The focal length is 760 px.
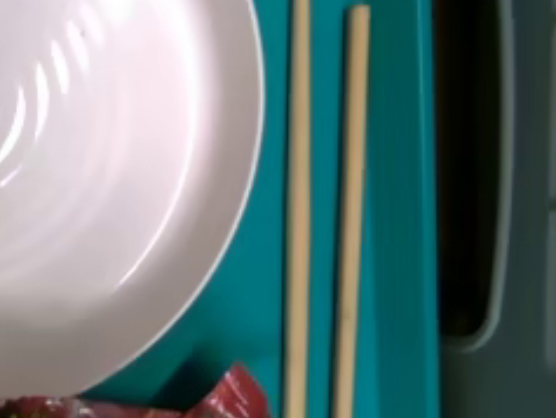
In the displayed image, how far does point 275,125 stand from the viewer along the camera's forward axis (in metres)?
0.257

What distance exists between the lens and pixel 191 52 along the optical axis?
23.5 centimetres

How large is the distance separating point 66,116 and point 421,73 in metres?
0.113

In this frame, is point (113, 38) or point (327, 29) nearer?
point (113, 38)

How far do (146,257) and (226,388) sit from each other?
4.8 centimetres

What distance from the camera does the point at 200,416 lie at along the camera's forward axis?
0.734 ft

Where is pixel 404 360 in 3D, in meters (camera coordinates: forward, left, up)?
(0.278, -0.044, -0.054)

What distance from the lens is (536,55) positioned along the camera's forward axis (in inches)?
9.47

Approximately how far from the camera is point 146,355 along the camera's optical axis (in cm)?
24.6

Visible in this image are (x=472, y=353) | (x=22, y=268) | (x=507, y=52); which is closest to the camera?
(x=22, y=268)

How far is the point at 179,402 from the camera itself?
25.2cm

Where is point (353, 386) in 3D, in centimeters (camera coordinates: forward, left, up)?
(27.4, -2.6, -6.3)

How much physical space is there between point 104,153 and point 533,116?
12.7 cm

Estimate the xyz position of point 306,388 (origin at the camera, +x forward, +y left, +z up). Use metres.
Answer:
(0.269, -0.009, -0.063)

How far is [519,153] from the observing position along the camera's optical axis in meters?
0.248

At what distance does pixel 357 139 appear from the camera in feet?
0.866

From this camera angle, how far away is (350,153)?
0.867 feet

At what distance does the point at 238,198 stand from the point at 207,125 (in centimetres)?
2.5

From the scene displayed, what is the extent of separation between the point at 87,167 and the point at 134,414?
7.6cm

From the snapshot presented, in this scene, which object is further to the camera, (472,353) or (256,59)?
(472,353)

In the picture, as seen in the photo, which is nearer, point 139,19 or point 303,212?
point 139,19

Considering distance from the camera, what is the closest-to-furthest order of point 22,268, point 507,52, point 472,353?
point 22,268 < point 507,52 < point 472,353

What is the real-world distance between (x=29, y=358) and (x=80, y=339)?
17mm
